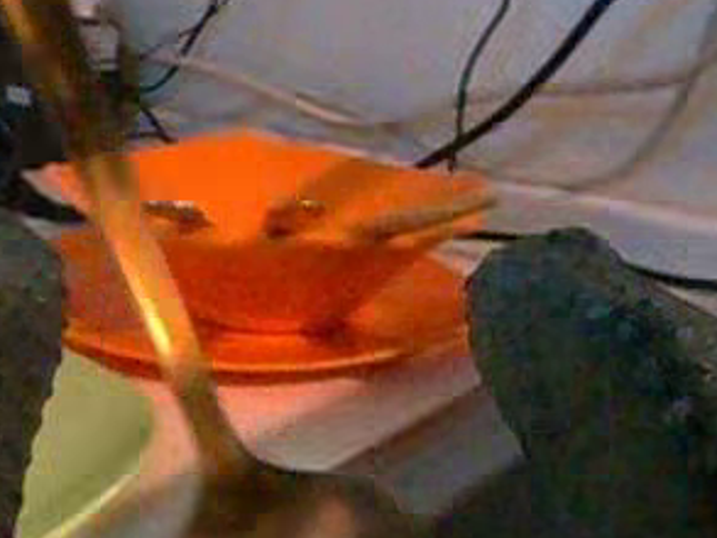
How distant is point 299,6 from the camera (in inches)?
25.52

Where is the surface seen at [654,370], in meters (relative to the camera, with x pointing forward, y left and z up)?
(0.079, -0.022, -0.007)

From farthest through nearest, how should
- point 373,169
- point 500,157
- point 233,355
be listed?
point 500,157 > point 373,169 > point 233,355

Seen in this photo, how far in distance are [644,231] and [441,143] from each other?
0.404 feet

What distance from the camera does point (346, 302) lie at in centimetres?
41.4

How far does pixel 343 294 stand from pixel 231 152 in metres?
0.144

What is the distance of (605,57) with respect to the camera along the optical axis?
0.530 meters

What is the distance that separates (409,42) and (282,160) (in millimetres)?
134

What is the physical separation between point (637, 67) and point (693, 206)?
77mm

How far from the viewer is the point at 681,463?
74mm

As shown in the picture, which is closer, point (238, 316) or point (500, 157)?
point (238, 316)

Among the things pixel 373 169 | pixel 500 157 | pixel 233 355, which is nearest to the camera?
pixel 233 355

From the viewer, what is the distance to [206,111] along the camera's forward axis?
0.703 metres

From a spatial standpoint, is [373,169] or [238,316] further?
[373,169]

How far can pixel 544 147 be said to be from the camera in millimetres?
569

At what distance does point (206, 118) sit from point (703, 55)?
342 millimetres

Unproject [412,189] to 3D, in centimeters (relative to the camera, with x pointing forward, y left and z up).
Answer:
(48.1, -2.4, 3.8)

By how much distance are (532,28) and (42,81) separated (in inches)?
19.31

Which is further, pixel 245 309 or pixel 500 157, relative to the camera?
pixel 500 157

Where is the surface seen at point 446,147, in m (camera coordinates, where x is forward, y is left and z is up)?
(0.542, -0.046, 0.066)

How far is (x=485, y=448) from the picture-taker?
360 millimetres

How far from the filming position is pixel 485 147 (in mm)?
586

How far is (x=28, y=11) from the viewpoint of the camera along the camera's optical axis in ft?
0.280
